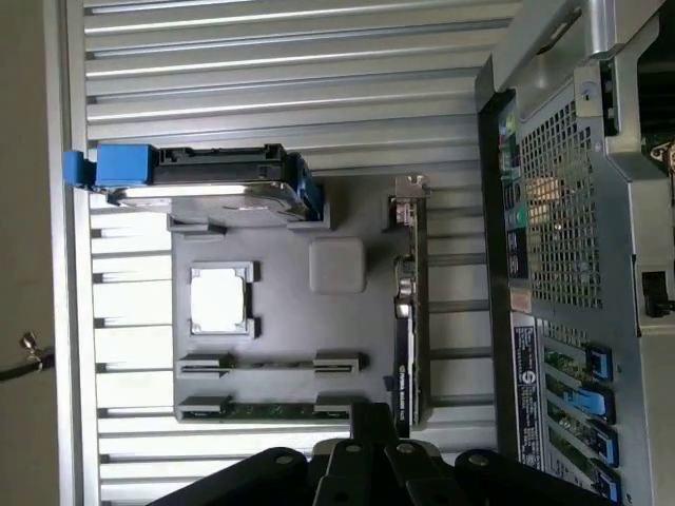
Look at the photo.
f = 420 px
**Is the blue carrier seen at (201, 179) nearer the camera than the grey parts tray seen at (338, 337), or is it the reverse?**
Of the blue carrier seen at (201, 179) and the grey parts tray seen at (338, 337), the lower depth value goes to the blue carrier.

**Not the pixel distance, the real one: how far is the grey parts tray seen at (338, 337) from the spot at pixel (480, 111)?**
As the crow flies, the grey parts tray seen at (338, 337) to the spot at pixel (480, 111) is 219 millimeters.

**Depth-wise, the square silver processor seen at (223, 298) or the spot at pixel (632, 105): which comes first?**
Looking at the square silver processor seen at (223, 298) and the spot at pixel (632, 105), the camera sits closer to the spot at pixel (632, 105).

**In three-dimensional space, how far apart are the square silver processor seen at (223, 298) and the ram seen at (271, 407)?**
The square silver processor seen at (223, 298) and the ram seen at (271, 407) sit about 99 millimeters from each other.

